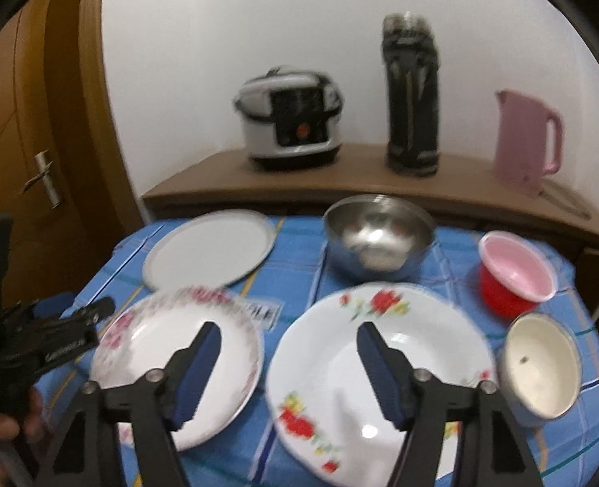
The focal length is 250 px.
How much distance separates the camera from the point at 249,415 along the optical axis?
150 mm

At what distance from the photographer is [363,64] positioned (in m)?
0.56

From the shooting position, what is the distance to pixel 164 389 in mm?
61

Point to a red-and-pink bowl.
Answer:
(512, 273)

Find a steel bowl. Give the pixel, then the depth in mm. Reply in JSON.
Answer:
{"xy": [379, 241], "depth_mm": 291}

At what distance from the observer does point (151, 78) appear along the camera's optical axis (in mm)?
438

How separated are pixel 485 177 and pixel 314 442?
1.950 feet

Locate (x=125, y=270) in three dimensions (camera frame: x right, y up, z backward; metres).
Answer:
(-0.277, -0.038, -0.321)

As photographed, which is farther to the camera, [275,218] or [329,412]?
[275,218]

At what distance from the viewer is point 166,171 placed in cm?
56.9

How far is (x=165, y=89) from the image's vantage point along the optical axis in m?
0.50

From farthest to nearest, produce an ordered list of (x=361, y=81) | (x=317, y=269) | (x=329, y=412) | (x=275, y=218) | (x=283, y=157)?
(x=361, y=81), (x=283, y=157), (x=275, y=218), (x=317, y=269), (x=329, y=412)

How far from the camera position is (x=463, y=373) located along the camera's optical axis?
144 mm

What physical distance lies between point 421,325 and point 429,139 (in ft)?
1.15

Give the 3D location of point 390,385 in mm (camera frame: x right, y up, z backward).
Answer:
(32, -47, -69)

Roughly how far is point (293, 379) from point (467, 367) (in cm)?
14.1

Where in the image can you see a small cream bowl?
[541,370]

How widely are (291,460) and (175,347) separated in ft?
0.50

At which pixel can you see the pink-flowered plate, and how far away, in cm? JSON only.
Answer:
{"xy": [151, 342], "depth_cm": 20.5}

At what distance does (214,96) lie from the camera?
69.3 centimetres

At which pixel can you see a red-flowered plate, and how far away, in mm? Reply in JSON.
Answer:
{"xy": [336, 377], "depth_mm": 171}

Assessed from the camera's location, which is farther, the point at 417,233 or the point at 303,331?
the point at 417,233
